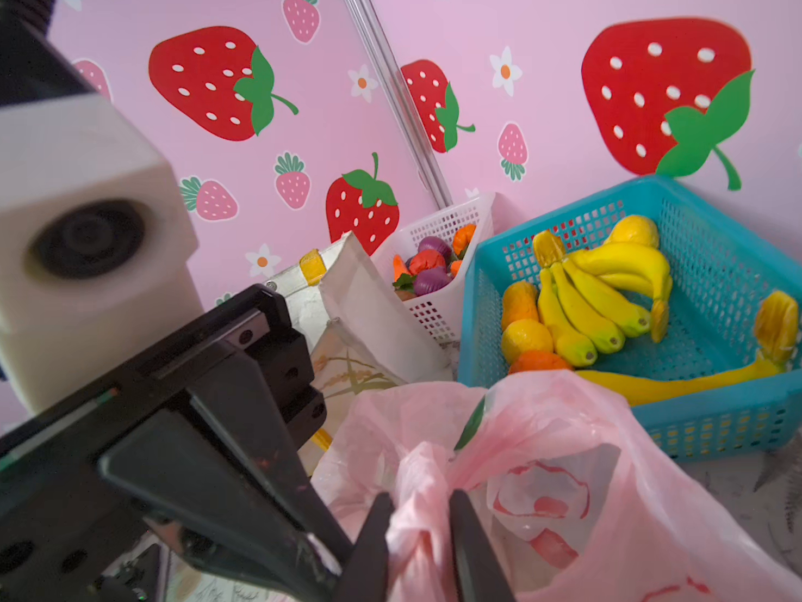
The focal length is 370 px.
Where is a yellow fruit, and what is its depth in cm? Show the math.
Location: (527, 336)
Endpoints: (500, 346), (548, 331)
Size in pixels = √((548 − 500)² + (346 − 331)²) = 50 px
Physical size ≈ 5.4 cm
Distance from the camera = focal length × physical size ÷ size in pixels = 370 × 5.4 ÷ 50 = 40.0 cm
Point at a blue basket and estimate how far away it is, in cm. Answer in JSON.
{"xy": [726, 268], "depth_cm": 32.9}
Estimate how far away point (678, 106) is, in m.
0.404
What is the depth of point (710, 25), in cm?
34.7
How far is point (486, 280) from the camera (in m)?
0.519
